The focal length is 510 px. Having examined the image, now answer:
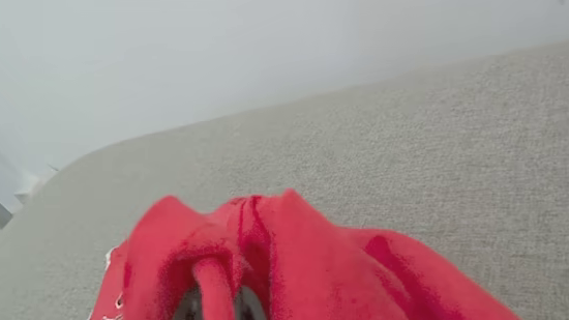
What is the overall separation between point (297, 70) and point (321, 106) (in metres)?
0.306

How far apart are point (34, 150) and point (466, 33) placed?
0.800 meters

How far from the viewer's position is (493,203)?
235 mm

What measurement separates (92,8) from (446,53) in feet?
1.523

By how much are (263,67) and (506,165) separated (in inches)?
19.08

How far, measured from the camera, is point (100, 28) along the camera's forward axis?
73.0cm

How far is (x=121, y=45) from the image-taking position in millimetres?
740

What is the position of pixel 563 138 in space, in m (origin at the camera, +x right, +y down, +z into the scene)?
(0.127, -0.009, 0.252)

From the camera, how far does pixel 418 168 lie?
0.913ft

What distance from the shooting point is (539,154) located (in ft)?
0.814

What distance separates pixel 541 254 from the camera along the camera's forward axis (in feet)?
0.671

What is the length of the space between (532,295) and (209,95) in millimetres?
621

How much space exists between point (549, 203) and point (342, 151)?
0.127 metres

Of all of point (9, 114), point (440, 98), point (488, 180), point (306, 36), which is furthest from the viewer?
point (9, 114)

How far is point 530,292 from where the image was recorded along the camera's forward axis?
0.633 feet

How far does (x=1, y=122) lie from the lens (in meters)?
0.953

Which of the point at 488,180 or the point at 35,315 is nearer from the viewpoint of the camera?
the point at 488,180

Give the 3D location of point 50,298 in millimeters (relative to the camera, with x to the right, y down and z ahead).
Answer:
(-179, 105, 363)

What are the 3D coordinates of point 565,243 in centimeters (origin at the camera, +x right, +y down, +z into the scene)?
(10.7, 3.3, 20.4)

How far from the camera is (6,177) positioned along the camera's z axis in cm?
105.9

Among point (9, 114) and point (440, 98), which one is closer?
point (440, 98)

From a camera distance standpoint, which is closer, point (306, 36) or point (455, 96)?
point (455, 96)

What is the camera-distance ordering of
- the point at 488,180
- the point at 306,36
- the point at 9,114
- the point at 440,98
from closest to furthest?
the point at 488,180 → the point at 440,98 → the point at 306,36 → the point at 9,114
